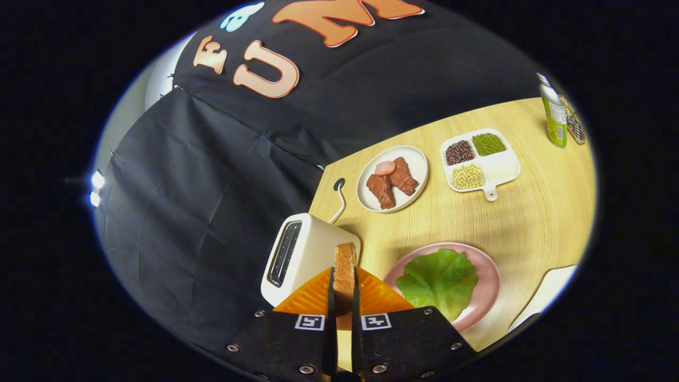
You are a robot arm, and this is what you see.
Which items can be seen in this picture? toaster, bread, plates, lettuce, meat, divided dish, bottle, gripper, letters, black cloth
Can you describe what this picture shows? A robot gripper holds a piece of bread over a wooden table with a toaster, plates of food and a divided dish, in front of a black cloth with big letters on it.
camera to the surface at column 233, row 121 distance pls
Give it in inches. 29.7 inches.
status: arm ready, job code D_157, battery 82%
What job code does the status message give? The job code is D_157.
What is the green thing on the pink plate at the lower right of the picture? a lettuce leaf
Say whether the white toaster near column 302, row 254 is located less than 19 inches from the camera that shot this. Yes.
